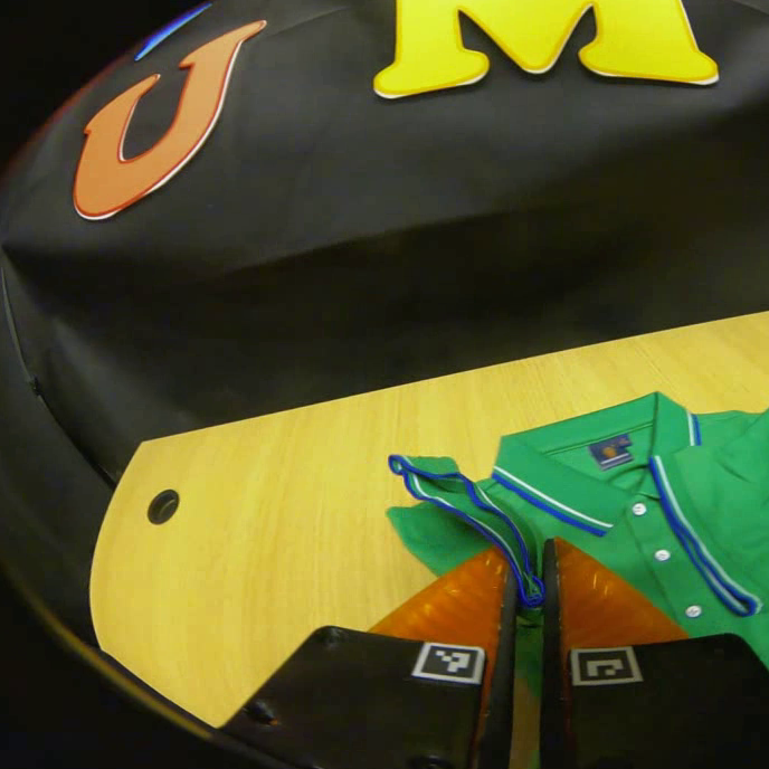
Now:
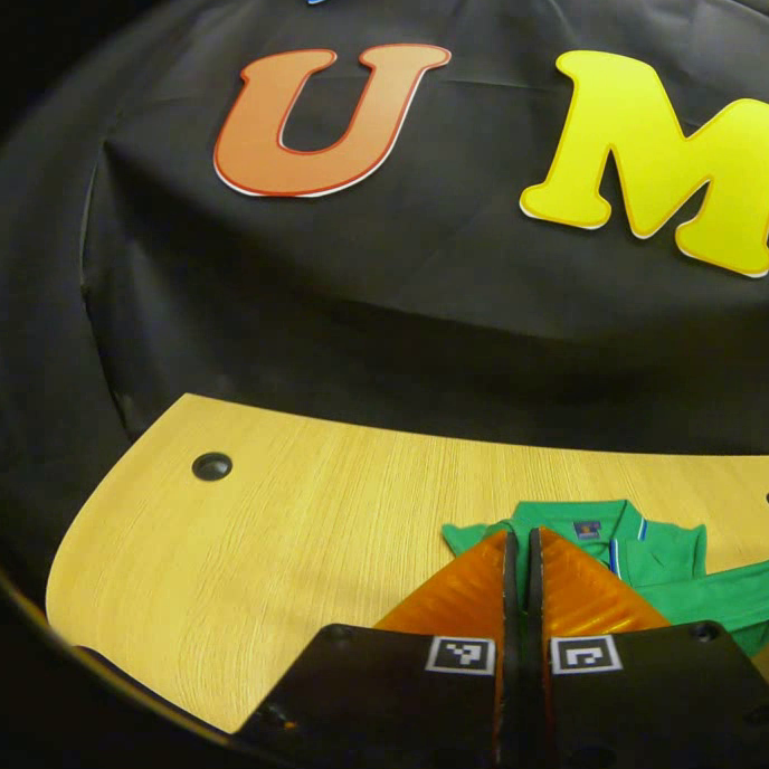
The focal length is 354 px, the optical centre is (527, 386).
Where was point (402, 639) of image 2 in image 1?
on the gripper
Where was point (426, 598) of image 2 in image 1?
on the gripper
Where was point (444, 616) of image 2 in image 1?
on the gripper
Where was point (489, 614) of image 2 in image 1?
on the gripper
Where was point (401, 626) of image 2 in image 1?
on the gripper
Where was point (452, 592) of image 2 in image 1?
on the gripper
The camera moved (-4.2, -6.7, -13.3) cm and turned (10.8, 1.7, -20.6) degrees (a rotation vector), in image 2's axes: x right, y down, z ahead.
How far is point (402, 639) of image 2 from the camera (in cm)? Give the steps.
Match in image 1: it moves with the camera, so can't triangulate
Estimated depth ~ 6.1 cm
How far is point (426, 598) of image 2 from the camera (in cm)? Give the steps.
Match in image 1: it moves with the camera, so can't triangulate
Estimated depth ~ 8.7 cm
